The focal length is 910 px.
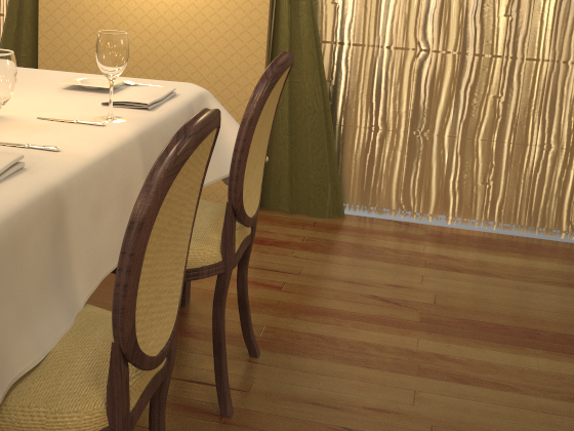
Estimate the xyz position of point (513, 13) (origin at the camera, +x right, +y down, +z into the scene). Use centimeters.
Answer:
(96, -86, 393)

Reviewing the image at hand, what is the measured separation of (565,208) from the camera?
4.13m

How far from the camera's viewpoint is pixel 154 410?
74.0 inches

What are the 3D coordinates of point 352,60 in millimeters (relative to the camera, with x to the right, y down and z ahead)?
(291, -697, 4083)

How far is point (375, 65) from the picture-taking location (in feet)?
13.4

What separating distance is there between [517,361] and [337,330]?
558 mm

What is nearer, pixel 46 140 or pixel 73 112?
pixel 46 140

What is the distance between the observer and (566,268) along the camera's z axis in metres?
3.80

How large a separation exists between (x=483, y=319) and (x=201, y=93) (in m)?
1.26

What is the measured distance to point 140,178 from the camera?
2240 mm

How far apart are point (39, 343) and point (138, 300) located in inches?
10.2

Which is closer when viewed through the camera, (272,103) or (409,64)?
(272,103)

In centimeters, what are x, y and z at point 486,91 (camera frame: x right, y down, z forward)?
(87, -54, 404)

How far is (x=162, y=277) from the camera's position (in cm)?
163

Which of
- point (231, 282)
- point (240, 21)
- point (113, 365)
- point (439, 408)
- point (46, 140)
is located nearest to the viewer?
point (113, 365)

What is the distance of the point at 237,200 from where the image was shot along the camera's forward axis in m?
2.28

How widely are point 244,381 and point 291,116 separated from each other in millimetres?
1687

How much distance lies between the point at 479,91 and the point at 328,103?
653 mm

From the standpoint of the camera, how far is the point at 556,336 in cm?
315

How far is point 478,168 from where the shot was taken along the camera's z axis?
4.14 m

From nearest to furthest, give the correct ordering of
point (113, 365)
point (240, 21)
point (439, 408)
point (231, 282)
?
point (113, 365)
point (439, 408)
point (231, 282)
point (240, 21)

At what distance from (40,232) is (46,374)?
270 mm

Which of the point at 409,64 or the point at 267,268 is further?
the point at 409,64
